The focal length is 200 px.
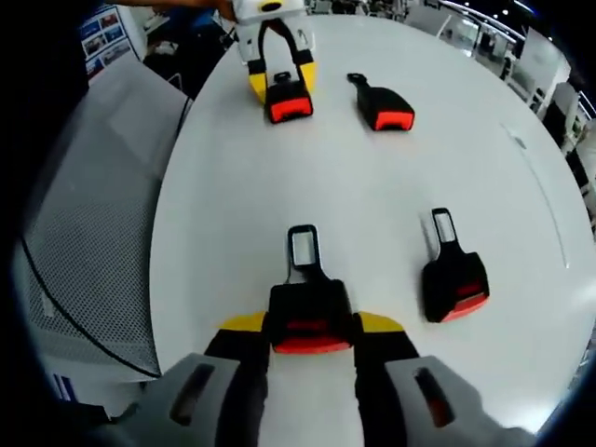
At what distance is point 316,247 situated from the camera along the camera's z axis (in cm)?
14.1

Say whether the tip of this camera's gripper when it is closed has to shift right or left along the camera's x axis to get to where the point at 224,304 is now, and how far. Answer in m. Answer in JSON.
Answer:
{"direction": "left", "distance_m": 0.066}

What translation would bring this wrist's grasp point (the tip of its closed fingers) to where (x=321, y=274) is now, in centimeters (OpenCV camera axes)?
(0.7, -3.0, 0.5)

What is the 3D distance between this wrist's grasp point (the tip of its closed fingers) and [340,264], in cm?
4.3

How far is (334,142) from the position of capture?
183 mm

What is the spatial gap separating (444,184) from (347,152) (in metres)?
0.103

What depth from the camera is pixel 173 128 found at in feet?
0.776

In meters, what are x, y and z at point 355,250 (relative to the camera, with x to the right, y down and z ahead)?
(0.037, 0.016, 0.142)

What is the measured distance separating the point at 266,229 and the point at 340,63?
34.4 cm

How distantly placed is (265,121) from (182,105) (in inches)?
8.08

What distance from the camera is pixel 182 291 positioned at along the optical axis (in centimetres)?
14.1

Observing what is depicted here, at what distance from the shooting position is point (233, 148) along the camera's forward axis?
0.643 feet

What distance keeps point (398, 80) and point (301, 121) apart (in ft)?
0.690

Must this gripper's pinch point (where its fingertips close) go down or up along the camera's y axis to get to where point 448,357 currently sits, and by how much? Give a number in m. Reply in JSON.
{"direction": "down", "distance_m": 0.041}

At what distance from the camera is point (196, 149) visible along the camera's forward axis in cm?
20.7

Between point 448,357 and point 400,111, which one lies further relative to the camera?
point 400,111

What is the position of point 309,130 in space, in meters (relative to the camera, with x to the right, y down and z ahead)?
(0.005, -0.104, 0.193)

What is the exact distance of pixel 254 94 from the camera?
0.241m

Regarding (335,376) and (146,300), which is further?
(146,300)

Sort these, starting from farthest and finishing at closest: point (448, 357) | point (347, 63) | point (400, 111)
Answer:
point (347, 63), point (400, 111), point (448, 357)

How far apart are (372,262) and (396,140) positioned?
135mm

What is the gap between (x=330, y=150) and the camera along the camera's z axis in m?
0.179

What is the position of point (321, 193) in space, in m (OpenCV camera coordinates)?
(0.014, -0.029, 0.162)

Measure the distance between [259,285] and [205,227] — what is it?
0.074m

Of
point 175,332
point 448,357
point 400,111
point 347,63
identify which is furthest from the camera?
point 347,63

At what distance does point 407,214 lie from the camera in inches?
5.80

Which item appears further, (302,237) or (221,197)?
(221,197)
